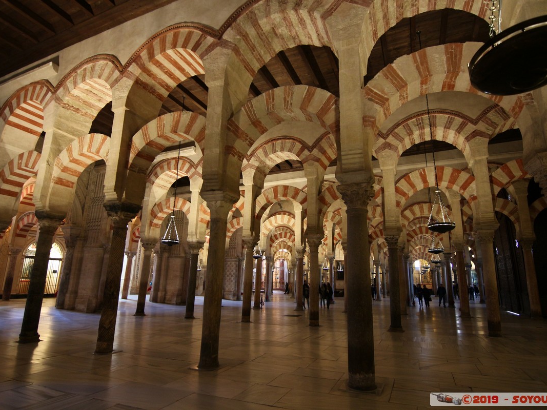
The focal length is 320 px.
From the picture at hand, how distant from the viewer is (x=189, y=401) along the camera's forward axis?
2.59 metres

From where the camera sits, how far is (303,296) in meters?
11.2

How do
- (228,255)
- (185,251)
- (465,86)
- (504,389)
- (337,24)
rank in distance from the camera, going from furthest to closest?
(228,255), (185,251), (465,86), (337,24), (504,389)

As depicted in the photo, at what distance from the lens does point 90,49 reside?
5.60 metres

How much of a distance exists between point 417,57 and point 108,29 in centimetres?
495

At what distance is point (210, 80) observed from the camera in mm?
4297

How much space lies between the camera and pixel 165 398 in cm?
264

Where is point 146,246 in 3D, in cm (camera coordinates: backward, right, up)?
(-1005, -389, -129)

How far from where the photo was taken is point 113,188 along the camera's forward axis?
470 centimetres

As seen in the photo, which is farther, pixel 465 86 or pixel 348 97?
pixel 465 86

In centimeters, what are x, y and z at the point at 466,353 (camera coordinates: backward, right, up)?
(-430, 259, -200)

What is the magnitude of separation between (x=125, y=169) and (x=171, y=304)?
9.72 metres

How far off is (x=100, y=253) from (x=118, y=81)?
6.40 metres

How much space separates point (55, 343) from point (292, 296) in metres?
15.1

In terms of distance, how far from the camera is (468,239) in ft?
50.7

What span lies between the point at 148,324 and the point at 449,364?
5.78m

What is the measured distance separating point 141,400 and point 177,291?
11285 millimetres

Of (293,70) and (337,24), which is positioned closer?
(337,24)

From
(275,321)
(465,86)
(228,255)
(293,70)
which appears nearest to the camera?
(465,86)

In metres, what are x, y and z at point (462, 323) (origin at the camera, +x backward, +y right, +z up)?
(-7.57, 4.48, -2.80)

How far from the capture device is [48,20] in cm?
547

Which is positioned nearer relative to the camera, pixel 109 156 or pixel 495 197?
pixel 109 156

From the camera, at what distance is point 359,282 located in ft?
10.0
